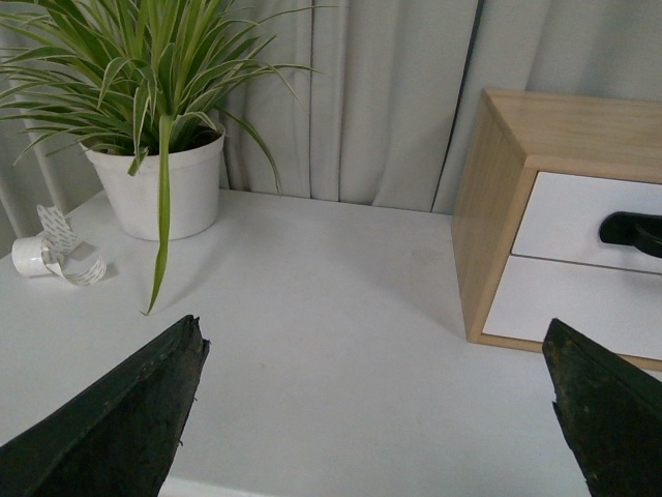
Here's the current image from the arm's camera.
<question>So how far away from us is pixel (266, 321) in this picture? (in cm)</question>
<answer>roughly 45.6 centimeters</answer>
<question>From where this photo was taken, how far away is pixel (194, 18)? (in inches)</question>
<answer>roughly 18.0 inches</answer>
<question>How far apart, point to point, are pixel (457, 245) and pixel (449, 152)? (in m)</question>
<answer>roughly 0.145 meters</answer>
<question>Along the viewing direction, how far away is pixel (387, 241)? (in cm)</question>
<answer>roughly 61.0 centimeters</answer>
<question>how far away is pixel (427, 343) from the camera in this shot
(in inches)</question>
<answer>roughly 17.3 inches</answer>
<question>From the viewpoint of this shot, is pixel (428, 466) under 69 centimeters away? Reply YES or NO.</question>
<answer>YES</answer>
